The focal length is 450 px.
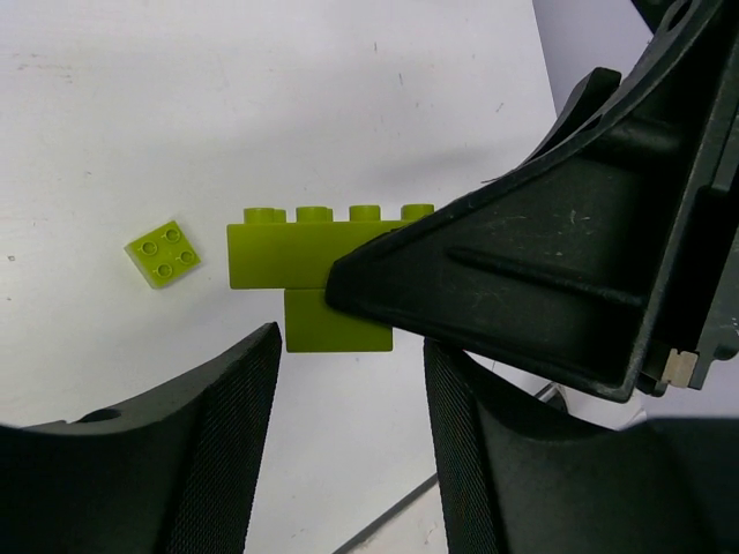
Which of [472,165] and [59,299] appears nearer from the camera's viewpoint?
[59,299]

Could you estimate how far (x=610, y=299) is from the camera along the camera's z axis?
10.6cm

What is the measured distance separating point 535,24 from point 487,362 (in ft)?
1.416

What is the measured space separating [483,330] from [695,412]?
0.680 meters

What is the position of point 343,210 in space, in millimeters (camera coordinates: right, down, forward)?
(-20, -58, 381)

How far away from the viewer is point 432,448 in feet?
1.394

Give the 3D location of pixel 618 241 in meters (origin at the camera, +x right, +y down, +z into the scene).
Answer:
(0.061, -0.009, 0.109)

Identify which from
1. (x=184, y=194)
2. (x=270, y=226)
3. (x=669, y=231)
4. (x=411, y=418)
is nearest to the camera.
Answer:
(x=669, y=231)

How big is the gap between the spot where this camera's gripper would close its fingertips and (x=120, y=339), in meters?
0.196

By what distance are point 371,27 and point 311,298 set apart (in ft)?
1.211

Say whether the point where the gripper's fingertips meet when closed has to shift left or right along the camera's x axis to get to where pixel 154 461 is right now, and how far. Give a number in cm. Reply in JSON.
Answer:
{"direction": "left", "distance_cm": 2.6}

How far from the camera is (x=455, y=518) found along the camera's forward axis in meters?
0.094

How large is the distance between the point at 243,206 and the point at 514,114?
0.363 metres

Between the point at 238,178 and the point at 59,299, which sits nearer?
the point at 59,299

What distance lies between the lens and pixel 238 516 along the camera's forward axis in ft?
0.352

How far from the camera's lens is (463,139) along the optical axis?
1.563 ft

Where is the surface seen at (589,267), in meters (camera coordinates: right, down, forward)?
(0.054, -0.003, 0.110)

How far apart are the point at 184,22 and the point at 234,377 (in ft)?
1.003

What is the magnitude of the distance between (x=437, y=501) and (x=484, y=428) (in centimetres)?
39.2

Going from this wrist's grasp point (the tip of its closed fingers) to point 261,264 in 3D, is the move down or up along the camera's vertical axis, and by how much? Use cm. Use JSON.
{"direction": "up", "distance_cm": 2.2}

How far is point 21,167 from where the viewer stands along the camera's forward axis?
253mm

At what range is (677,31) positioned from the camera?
0.326 feet

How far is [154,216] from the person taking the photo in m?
0.293

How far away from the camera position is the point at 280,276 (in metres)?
0.127

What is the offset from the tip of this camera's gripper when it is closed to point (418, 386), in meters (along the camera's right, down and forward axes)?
(0.053, 0.081, 0.270)

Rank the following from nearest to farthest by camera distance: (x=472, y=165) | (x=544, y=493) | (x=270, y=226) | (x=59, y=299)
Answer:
(x=544, y=493) → (x=270, y=226) → (x=59, y=299) → (x=472, y=165)

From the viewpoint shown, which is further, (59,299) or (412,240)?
(59,299)
